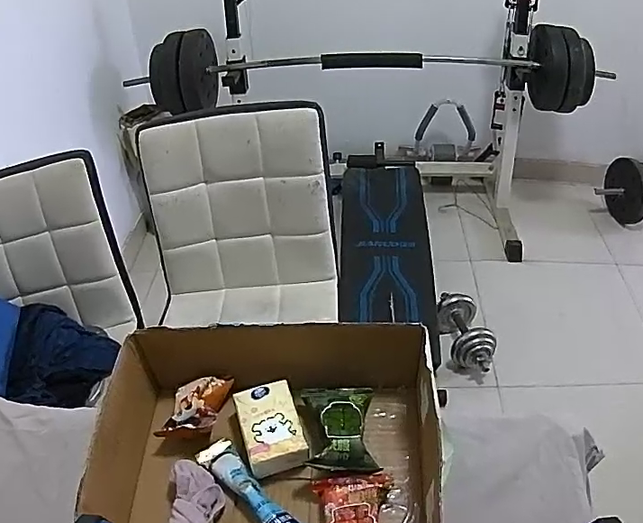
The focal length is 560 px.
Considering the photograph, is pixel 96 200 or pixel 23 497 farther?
pixel 96 200

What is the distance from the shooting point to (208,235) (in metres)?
1.216

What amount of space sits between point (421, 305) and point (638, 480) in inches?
31.10

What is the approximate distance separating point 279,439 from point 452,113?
183.4cm

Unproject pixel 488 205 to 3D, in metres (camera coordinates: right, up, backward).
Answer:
(0.676, 0.244, -2.207)

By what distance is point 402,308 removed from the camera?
5.206 feet

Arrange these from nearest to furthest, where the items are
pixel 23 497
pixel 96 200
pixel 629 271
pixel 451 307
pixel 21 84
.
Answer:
pixel 23 497 → pixel 96 200 → pixel 21 84 → pixel 451 307 → pixel 629 271

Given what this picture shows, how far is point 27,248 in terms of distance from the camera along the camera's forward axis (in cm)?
110.3

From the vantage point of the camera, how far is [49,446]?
2.008ft

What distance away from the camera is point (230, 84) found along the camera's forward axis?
1.879m

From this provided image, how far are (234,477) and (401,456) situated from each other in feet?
0.595

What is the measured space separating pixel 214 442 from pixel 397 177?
61.84 inches

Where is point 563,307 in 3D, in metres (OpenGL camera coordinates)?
(0.806, -0.133, -1.737)

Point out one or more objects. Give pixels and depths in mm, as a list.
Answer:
- green packet (341,427): 550 mm
- pink cloth (194,499): 506 mm
- red packet (348,513): 497 mm
- cream tissue pack (267,427): 566 mm
- orange snack bag (194,408): 579 mm
- open cardboard box (104,445): 511 mm

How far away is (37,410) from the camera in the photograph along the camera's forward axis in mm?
658

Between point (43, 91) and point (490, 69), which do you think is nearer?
point (43, 91)

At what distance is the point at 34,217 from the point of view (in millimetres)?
1077

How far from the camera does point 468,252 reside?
6.473 feet
